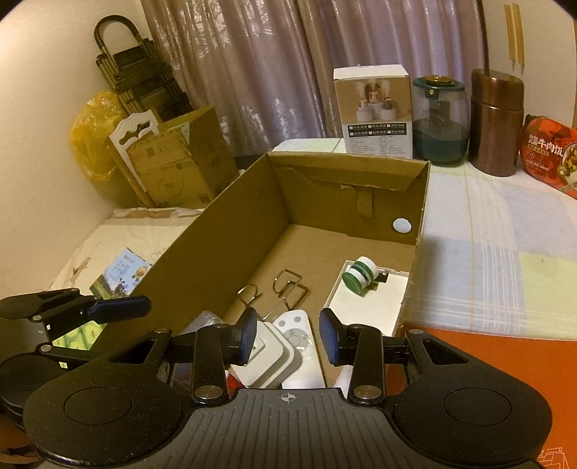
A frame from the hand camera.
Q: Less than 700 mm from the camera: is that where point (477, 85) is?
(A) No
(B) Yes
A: B
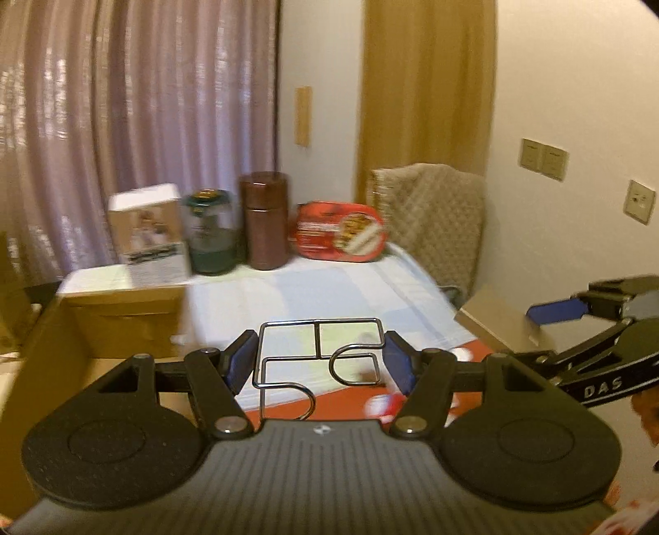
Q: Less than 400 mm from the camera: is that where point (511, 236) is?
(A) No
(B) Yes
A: A
